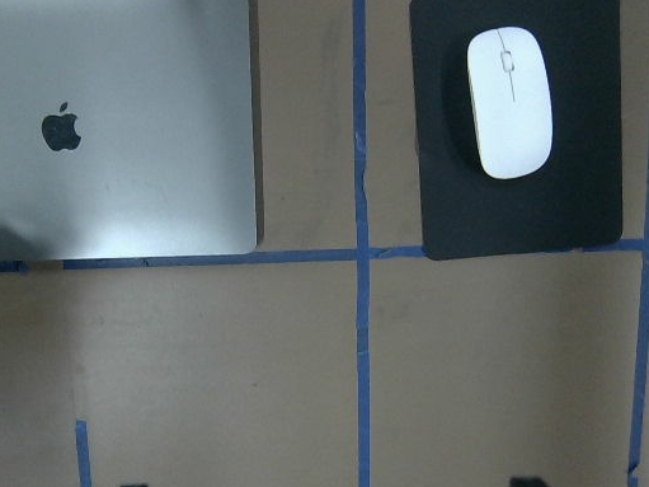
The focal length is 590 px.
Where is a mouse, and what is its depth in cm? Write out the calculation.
Location: (509, 87)
Edge pixels: (501, 27), (521, 175)
Size in pixels = √((521 - 501)² + (175 - 27)²) = 149 px
True size ≈ 11.4 cm
Depth = focal length · true size / size in pixels = 590 · 11.4 / 149 = 45.1 cm
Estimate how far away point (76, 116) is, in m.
0.47
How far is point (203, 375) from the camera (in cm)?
50.9
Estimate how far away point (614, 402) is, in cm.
51.3
